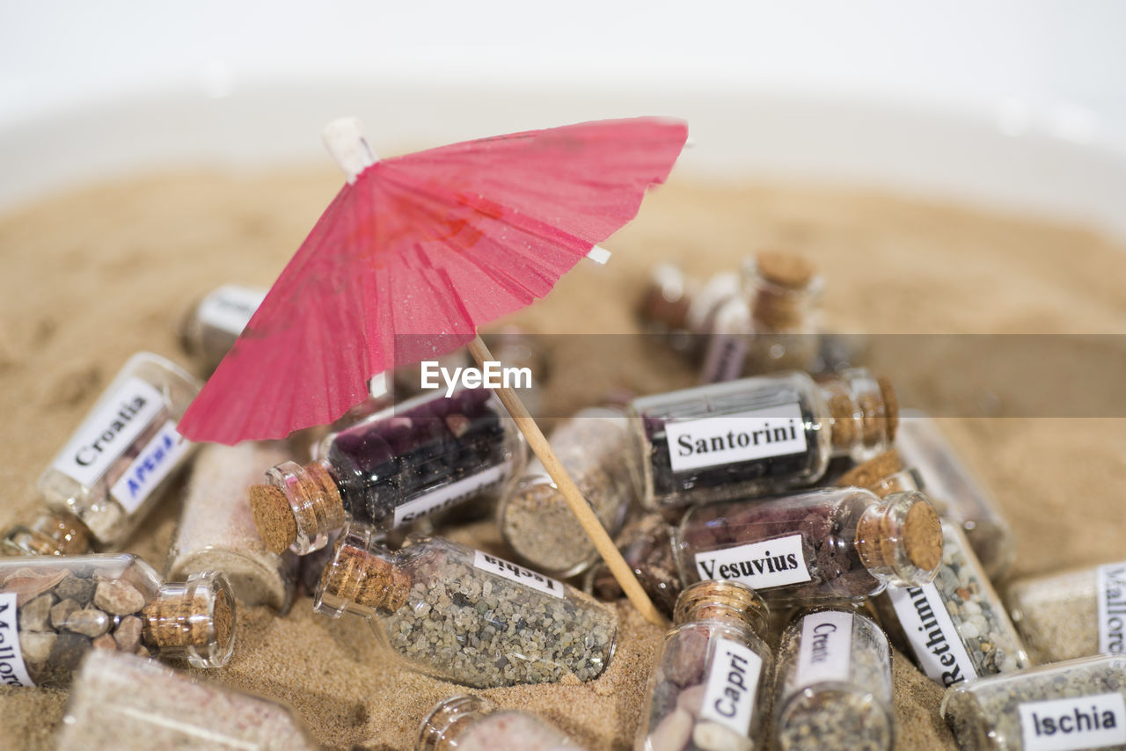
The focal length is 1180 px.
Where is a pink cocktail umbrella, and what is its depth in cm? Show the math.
Position in the image: (431, 276)
Opposite edges: (179, 429), (683, 123)
Span in the image = √((683 - 179)² + (429 - 123)²) = 590 px
Real span ≈ 7.5 cm
Distance = focal length × real span / span in the image = 1180 × 7.5 / 590 = 15.0 cm
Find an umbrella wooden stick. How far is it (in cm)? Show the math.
Position in the image: (571, 494)
Opposite edges: (471, 341), (659, 625)
Span in the image = √((659 - 471)² + (625 - 341)²) = 341 px
Real span ≈ 4.9 cm
Distance = focal length × real span / span in the image = 1180 × 4.9 / 341 = 17.0 cm
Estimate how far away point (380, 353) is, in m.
0.148
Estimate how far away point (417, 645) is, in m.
0.168
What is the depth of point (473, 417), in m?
0.186
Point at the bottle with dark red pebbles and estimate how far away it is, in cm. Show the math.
Position in the image: (812, 544)
Opposite edges: (675, 546), (940, 542)
Span in the image = √((940 - 675)² + (546 - 542)²) = 265 px
Real span ≈ 3.9 cm
Distance = focal length × real span / span in the image = 1180 × 3.9 / 265 = 17.4 cm
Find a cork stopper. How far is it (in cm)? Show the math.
Position in the image: (193, 621)
Opposite edges: (141, 634), (234, 608)
Span in the image = √((234 - 141)² + (634 - 608)²) = 97 px
Real span ≈ 1.4 cm
Distance = focal length × real span / span in the image = 1180 × 1.4 / 97 = 17.0 cm
